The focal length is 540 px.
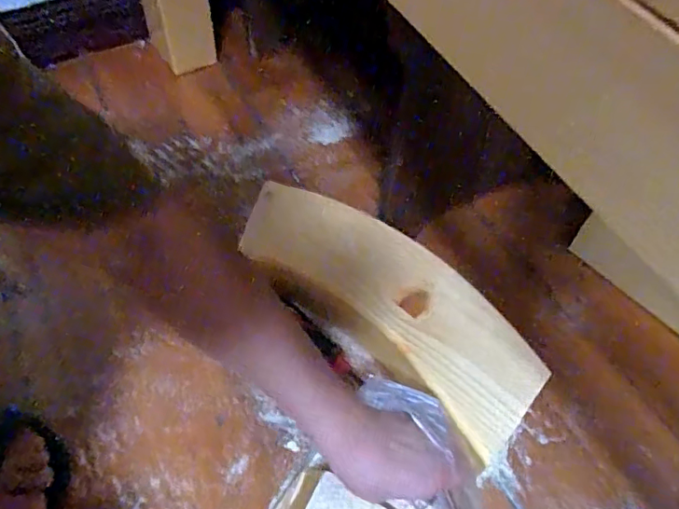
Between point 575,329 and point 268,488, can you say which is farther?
point 575,329

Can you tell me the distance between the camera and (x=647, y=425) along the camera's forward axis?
535mm

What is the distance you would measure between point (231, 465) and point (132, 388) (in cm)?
12.9

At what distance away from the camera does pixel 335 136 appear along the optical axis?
720mm

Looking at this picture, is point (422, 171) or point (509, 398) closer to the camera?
point (509, 398)

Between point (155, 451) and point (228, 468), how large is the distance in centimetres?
6.9

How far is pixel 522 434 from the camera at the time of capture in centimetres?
52.5

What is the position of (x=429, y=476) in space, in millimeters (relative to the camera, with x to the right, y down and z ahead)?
(69, 170, 418)

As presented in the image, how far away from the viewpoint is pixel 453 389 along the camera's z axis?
0.477m

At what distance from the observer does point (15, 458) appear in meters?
0.469

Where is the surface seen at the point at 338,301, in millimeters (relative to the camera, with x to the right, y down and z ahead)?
(-2, 46, 530)

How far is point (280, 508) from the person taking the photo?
46.9 cm

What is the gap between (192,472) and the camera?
1.572 feet

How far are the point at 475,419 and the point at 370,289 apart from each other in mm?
150

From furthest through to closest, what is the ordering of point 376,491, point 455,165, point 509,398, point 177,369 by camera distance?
point 455,165, point 177,369, point 509,398, point 376,491

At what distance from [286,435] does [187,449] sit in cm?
9.1

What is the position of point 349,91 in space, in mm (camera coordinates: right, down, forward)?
(14, -229, 750)

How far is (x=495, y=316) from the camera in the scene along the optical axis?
0.501 m

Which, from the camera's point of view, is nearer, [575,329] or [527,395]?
[527,395]

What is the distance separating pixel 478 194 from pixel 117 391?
0.461 m

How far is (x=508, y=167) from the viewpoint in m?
0.635

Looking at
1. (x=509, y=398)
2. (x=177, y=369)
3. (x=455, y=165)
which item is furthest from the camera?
(x=455, y=165)
